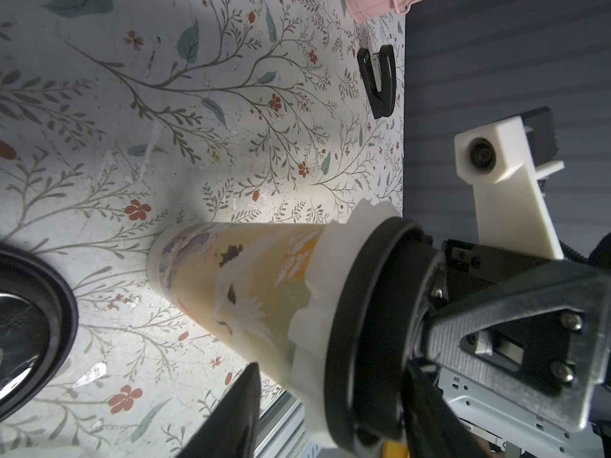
> From the fingertips, how far forward (along the gripper axis) is the black round plastic lid, in millimetres? Reply in plain English.
Moving straight along its axis, the tool tip reaches the level of the black round plastic lid after 35 millimetres.
> Is the black round plastic lid right of the gripper or left of it? Reply in plain English.
Measured against the claw, the black round plastic lid lies left.
